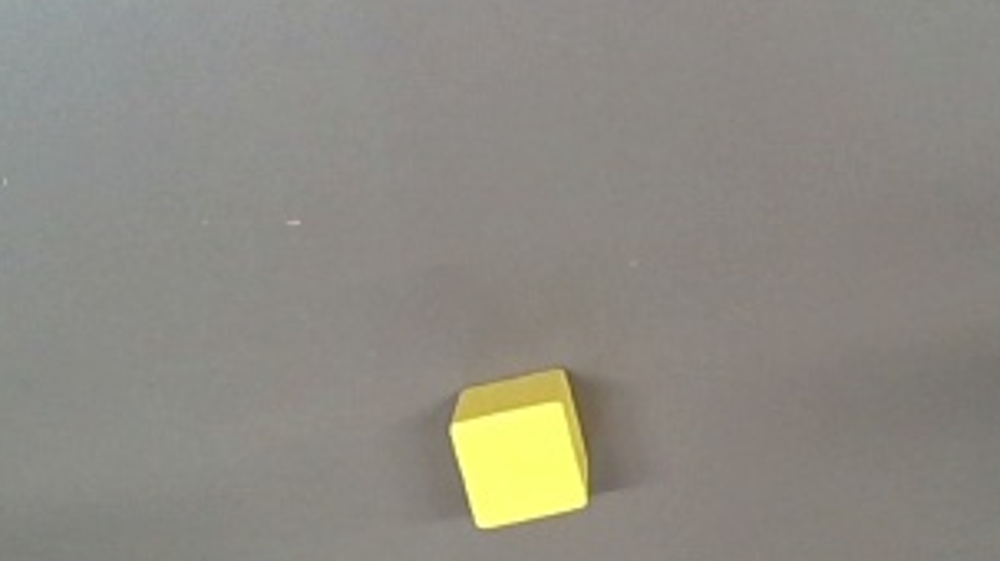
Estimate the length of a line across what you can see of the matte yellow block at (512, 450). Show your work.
Real size ≈ 5.2 cm
Edges: (461, 463), (579, 435)
Size in pixels = √((579 − 461)² + (463 − 435)²) = 121 px
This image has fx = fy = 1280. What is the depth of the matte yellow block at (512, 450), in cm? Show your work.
Depth = focal length × real size ÷ size in pixels = 1280 × 5.2 ÷ 121 = 55.0 cm
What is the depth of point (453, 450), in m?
0.595
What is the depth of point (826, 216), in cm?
57.0
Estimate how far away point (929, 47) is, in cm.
55.6
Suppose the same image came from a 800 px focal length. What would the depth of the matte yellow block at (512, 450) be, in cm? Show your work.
Depth = focal length × real size ÷ size in pixels = 800 × 5.2 ÷ 121 = 34.4 cm
